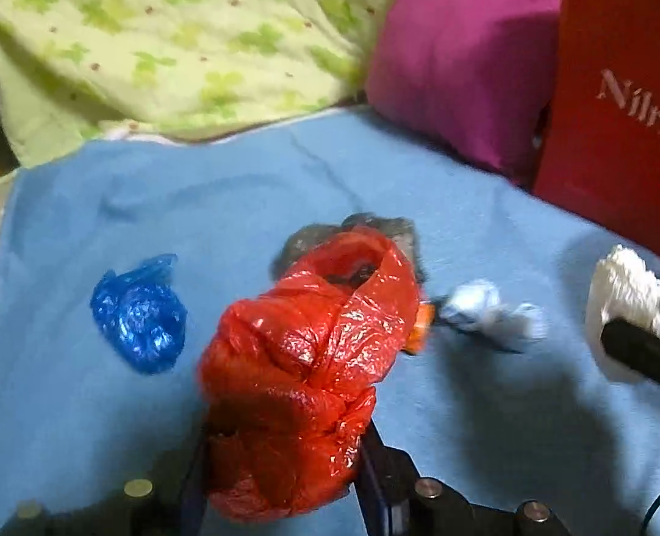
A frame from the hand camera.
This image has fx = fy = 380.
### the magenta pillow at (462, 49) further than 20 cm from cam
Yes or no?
yes

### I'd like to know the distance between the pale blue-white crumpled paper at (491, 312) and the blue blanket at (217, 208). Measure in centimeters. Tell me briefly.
Somewhere around 32.9 cm.

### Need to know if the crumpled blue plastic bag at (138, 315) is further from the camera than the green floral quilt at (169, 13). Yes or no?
no

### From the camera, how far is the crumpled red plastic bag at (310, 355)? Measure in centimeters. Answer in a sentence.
The depth is 9.7 cm.

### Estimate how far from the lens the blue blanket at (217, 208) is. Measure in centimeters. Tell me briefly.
Looks like 43.9 cm.

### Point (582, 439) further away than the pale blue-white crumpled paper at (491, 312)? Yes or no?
no

